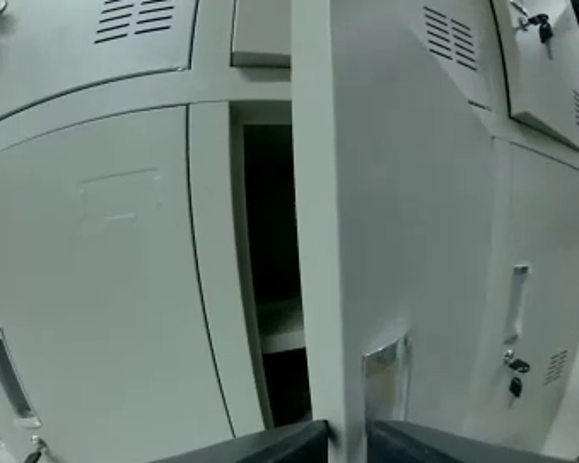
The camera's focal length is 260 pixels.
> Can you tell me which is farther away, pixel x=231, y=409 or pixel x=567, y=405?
pixel x=567, y=405
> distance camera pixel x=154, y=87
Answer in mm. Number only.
197
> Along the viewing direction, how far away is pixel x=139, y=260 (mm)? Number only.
200
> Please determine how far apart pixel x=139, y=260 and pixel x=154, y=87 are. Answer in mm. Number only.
135
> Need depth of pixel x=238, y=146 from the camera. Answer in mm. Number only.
209
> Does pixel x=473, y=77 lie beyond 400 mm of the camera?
No.
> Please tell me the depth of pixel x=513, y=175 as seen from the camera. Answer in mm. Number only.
236
